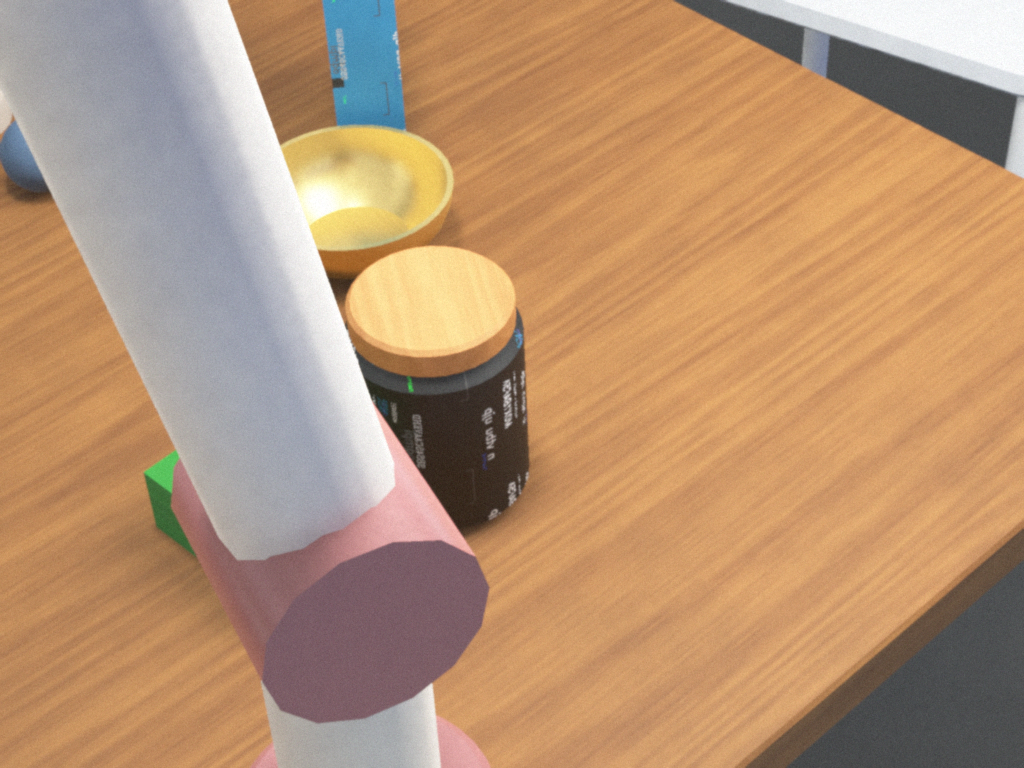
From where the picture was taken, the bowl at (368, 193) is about 100.9 cm away.
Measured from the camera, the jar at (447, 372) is 77.3 cm away.
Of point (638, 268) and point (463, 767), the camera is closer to point (463, 767).
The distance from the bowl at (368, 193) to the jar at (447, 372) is 26.0 cm.
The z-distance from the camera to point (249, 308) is 48.7 cm.
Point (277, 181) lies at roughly 48.1 cm from the camera.
